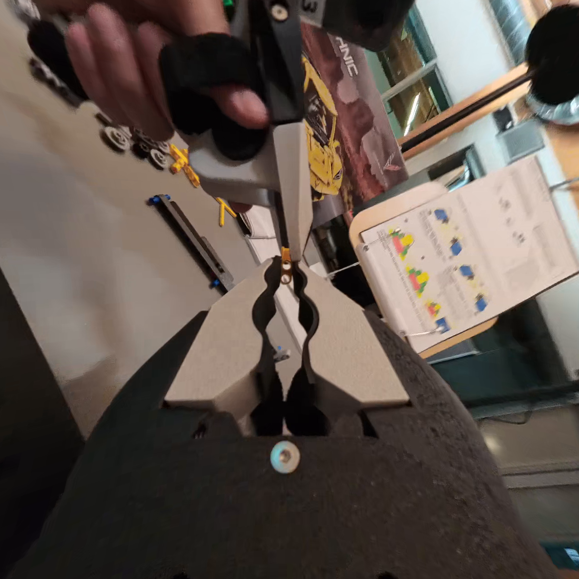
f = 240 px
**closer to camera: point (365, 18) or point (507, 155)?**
point (365, 18)

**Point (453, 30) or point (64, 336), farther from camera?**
point (453, 30)

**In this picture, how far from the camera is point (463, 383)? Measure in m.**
3.84 m

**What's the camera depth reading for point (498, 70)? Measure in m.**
2.85 m

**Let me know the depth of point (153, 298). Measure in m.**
0.17 m

